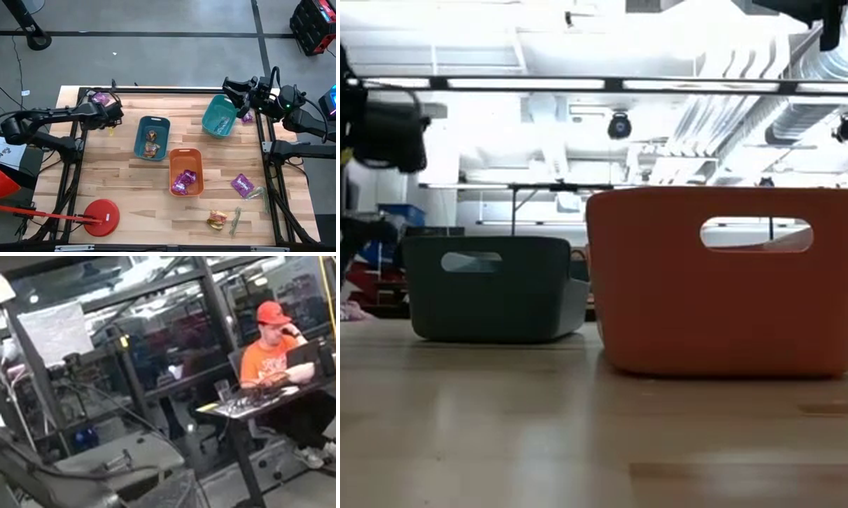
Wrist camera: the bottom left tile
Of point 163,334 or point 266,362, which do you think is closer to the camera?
point 266,362

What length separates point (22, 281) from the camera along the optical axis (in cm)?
375.2

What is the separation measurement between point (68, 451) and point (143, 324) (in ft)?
3.939

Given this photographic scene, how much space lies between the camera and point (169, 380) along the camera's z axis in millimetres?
3910

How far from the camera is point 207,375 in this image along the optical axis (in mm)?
3834

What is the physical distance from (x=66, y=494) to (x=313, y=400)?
3044 mm

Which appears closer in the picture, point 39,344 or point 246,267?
point 39,344

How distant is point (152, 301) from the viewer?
3.915 m

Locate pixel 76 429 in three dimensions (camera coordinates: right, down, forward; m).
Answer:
(-0.698, 0.379, 3.682)

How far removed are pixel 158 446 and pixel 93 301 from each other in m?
2.611

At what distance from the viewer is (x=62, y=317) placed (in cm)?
334.6

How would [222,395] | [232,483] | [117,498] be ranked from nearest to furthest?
[117,498] < [222,395] < [232,483]

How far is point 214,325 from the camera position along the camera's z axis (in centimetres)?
400.2

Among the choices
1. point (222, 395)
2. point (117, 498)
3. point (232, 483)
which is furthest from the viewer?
point (232, 483)

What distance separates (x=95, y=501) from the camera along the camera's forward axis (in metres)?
0.564

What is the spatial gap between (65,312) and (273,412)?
66.47 inches

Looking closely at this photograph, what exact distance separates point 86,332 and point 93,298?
53.6cm

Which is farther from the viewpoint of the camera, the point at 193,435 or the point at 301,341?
the point at 193,435

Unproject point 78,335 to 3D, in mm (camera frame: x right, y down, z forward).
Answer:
(-620, -324, 3374)

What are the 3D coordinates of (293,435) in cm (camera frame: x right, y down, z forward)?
(97.4, 41.4, 342.4)

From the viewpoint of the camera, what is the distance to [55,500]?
0.561m

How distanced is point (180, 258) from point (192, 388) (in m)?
1.131

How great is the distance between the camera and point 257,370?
3209mm
